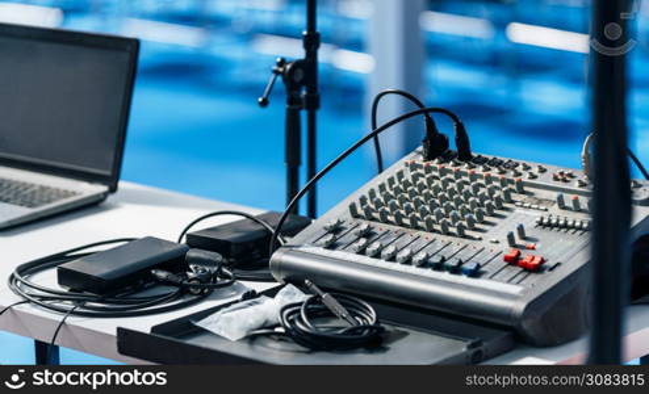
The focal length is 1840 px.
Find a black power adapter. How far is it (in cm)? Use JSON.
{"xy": [121, 265], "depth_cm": 213.8}
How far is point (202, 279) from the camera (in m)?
2.152
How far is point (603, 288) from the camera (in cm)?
142.6
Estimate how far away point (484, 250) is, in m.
2.028
